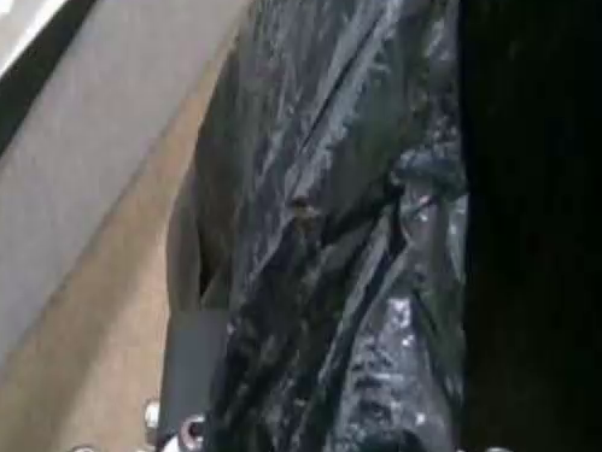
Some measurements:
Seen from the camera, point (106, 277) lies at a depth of 23 inches.
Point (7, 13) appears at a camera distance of 10 inches.
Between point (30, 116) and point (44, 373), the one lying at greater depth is point (44, 373).
